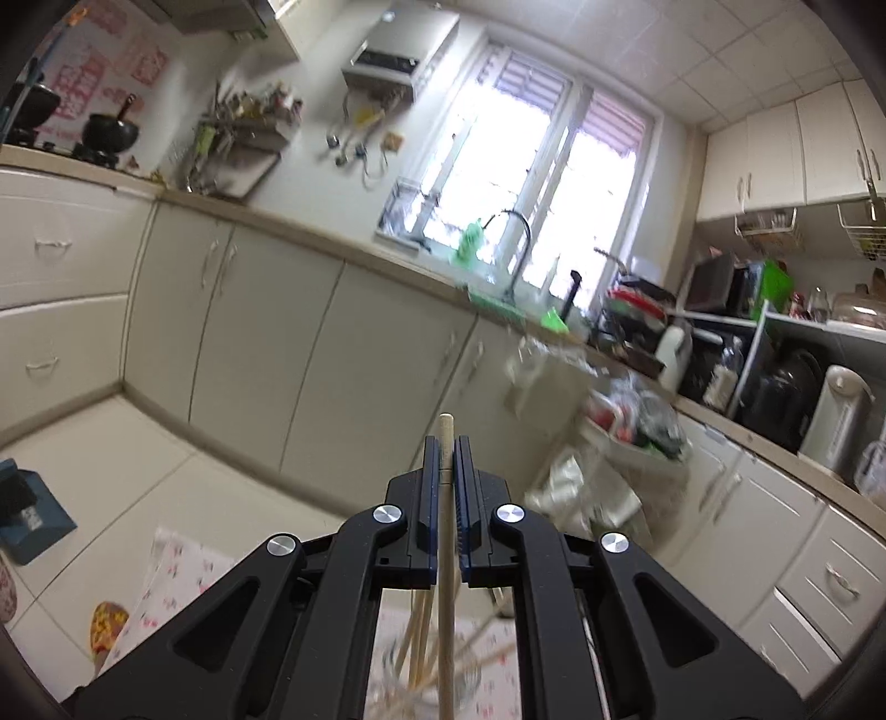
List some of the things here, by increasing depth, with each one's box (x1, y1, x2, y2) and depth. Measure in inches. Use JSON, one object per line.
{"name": "clear plastic bag", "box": [524, 448, 652, 548], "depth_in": 28.9}
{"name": "clear plastic bag", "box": [635, 391, 687, 460], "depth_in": 29.9}
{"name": "clear plastic bag", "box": [504, 337, 608, 437], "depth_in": 30.9}
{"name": "clear plastic bottle", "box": [703, 337, 744, 413], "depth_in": 32.5}
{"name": "green bottle", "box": [451, 219, 485, 270], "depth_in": 54.7}

